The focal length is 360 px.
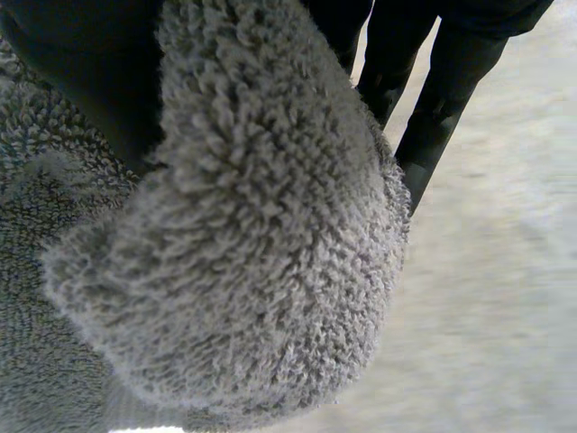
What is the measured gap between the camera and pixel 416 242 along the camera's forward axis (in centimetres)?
56.5

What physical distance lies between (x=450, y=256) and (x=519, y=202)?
0.465ft

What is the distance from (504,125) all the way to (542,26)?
0.686ft

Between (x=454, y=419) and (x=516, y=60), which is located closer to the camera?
(x=454, y=419)

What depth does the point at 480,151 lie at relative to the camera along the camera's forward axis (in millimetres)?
587

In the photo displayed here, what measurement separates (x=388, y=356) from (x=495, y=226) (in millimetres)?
262

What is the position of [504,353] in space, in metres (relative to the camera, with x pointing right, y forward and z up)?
(0.315, 0.506, -0.201)

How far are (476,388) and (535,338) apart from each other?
111mm

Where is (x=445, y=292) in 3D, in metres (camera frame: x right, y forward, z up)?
(0.245, 0.539, -0.121)

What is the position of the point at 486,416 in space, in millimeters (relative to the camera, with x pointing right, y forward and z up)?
(280, 490, -283)

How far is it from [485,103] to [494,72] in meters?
0.064

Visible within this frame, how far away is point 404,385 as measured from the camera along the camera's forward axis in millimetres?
515

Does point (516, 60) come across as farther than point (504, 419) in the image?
Yes

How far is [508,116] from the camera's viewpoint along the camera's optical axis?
0.595 meters

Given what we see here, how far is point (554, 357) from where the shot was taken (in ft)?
1.628

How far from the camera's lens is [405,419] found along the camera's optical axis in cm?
50.3

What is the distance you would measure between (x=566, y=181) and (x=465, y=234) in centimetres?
18.0

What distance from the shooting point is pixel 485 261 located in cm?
54.2

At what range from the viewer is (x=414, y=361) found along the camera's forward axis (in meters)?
0.521

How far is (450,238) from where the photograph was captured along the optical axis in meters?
0.559
